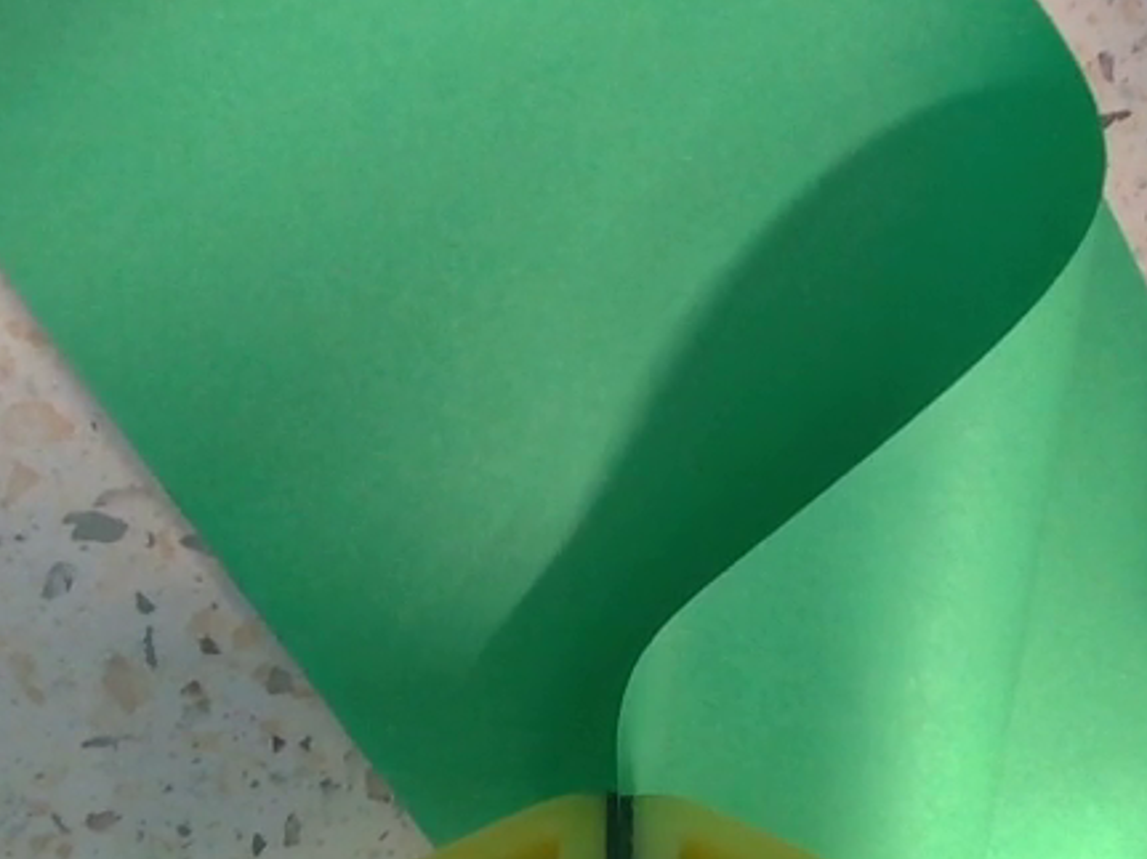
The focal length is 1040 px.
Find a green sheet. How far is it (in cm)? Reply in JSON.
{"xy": [573, 243], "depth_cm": 9.9}
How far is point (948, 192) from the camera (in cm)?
10.6
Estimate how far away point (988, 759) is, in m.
0.112
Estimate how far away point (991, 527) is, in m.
0.107
